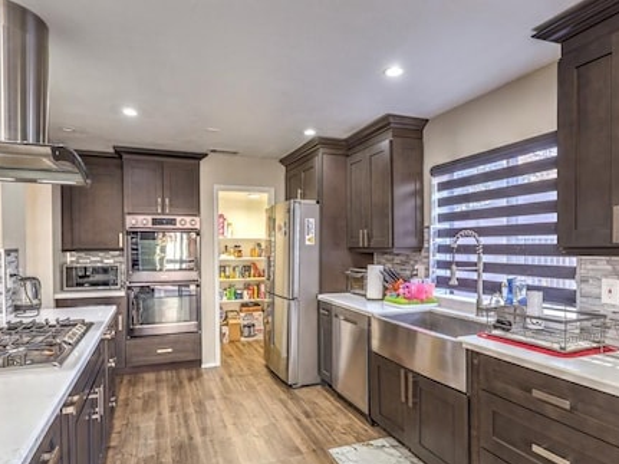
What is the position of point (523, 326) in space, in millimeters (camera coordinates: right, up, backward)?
(1092, -487, -2011)

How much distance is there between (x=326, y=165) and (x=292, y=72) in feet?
5.40

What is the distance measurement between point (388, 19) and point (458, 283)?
2082 millimetres

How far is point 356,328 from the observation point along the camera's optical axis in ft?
10.6

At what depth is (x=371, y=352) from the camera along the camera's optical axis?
3.00m

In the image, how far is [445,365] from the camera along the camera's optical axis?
2.21 m

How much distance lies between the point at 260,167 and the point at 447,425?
3664 millimetres

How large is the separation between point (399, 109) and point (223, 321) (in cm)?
397

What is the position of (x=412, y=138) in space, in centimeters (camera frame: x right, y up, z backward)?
(90, 81, -349)

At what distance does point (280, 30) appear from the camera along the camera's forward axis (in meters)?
2.00

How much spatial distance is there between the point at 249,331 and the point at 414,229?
11.1 feet

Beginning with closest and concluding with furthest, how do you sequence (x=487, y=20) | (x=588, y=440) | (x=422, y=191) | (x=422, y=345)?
1. (x=588, y=440)
2. (x=487, y=20)
3. (x=422, y=345)
4. (x=422, y=191)

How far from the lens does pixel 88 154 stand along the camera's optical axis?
4384 millimetres

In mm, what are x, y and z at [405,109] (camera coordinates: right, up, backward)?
(770, 974, -3222)

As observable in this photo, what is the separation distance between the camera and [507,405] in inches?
71.9

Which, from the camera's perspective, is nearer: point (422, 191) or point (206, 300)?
point (422, 191)

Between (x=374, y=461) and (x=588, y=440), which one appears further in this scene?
(x=374, y=461)

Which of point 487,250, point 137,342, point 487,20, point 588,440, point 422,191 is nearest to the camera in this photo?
point 588,440

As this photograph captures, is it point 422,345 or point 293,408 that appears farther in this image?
point 293,408

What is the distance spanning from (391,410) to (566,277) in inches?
55.9

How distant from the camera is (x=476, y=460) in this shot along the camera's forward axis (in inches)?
78.8

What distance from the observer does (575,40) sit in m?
1.91

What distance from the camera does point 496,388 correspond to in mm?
1885
